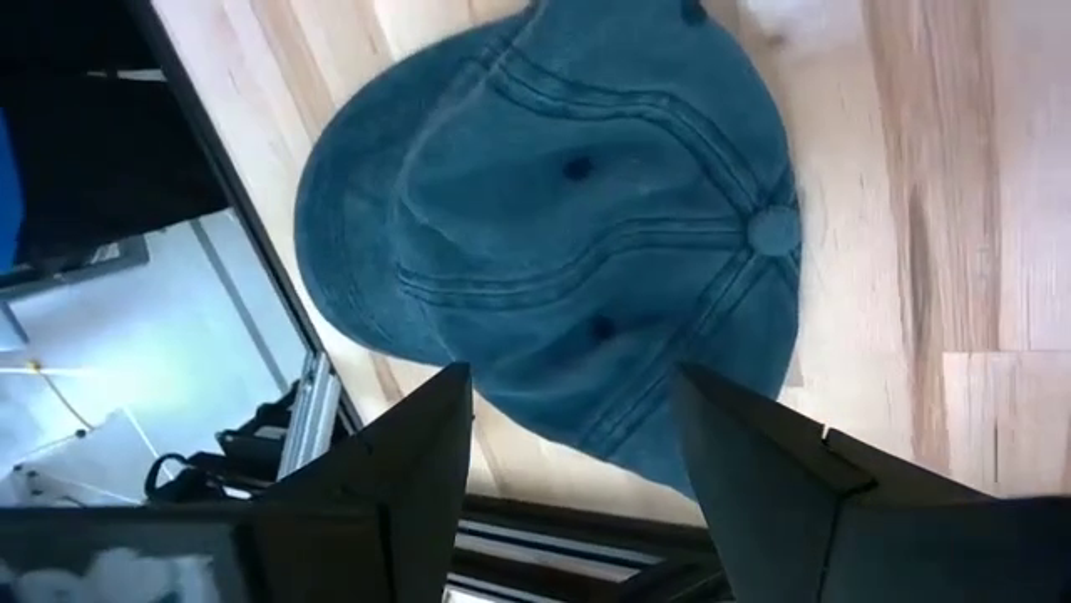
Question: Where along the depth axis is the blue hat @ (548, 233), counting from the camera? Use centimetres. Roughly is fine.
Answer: Roughly 18 centimetres from the viewpoint.

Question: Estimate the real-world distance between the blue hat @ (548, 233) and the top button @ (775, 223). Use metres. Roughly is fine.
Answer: I get 0.07 metres.

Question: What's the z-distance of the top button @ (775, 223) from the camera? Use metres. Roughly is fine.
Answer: I'd say 0.17 metres.

